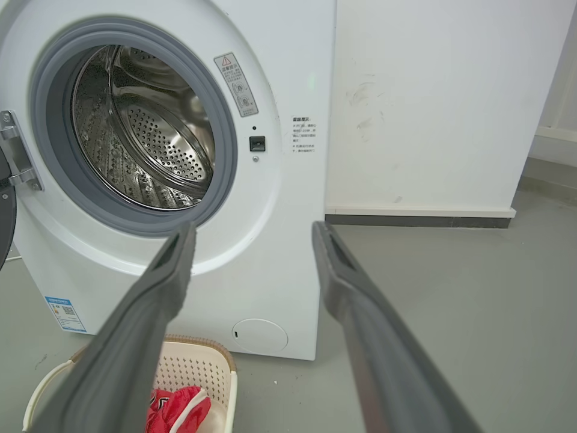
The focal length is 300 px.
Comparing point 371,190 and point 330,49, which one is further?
point 371,190

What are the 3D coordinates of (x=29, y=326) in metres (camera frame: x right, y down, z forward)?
(-0.694, 0.300, 0.702)

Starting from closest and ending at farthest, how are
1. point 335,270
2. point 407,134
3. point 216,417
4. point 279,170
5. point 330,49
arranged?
point 335,270 → point 330,49 → point 279,170 → point 216,417 → point 407,134

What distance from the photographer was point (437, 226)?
1128 millimetres

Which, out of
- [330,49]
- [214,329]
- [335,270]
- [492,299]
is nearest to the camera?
[335,270]

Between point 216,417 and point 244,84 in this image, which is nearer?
point 244,84

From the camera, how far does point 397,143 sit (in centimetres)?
99.1

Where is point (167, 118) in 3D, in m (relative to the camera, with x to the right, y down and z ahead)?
(-0.332, -0.271, 0.776)

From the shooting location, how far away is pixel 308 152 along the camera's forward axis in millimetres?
404

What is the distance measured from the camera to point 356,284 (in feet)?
0.280

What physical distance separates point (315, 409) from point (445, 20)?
3.255 ft

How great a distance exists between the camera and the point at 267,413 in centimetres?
56.4

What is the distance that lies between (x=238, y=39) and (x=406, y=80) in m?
0.702

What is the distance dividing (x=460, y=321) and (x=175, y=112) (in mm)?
898

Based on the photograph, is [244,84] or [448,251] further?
[448,251]

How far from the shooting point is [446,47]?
85.5 centimetres

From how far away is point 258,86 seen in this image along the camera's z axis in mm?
381

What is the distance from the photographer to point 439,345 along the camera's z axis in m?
0.706

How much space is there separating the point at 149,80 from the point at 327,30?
0.596 m

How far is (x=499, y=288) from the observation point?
0.862 m

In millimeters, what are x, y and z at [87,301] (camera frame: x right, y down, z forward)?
(-436, 186, 591)

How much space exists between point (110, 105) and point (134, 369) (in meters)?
0.868

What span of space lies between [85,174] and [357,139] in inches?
30.94
